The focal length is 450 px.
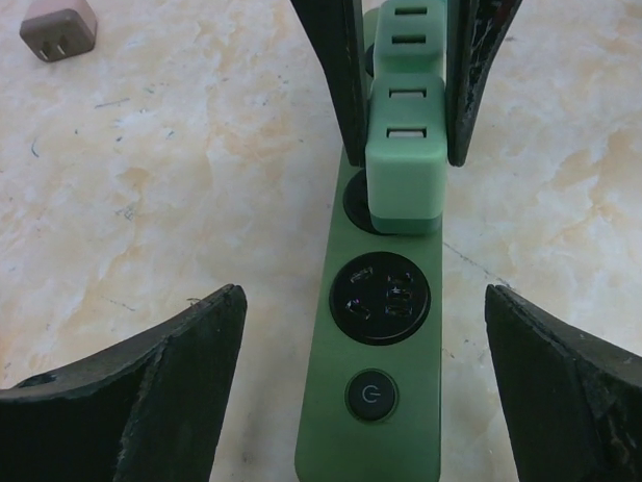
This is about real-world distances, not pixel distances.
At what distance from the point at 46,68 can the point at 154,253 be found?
21.6 centimetres

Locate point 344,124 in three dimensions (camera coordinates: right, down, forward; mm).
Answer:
(7, -35, 134)

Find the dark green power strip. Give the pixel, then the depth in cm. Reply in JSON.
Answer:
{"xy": [373, 426], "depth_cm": 13.8}

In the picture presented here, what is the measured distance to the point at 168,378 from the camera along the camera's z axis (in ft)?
0.311

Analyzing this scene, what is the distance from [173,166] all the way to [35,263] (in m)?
0.087

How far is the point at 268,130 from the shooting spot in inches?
10.47

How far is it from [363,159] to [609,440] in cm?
10.2

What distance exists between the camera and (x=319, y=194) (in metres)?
0.233

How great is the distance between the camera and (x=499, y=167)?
8.57 inches

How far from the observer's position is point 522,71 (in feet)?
0.816

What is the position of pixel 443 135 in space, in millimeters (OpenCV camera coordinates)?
(38, -32, 136)

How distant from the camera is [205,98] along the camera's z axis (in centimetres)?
29.4

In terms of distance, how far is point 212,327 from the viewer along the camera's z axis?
4.79 inches

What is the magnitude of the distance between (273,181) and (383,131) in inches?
4.46

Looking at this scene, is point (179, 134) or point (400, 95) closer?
point (400, 95)

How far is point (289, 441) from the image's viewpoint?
0.173m

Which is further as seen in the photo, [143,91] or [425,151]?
[143,91]

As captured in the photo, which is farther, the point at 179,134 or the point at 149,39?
the point at 149,39
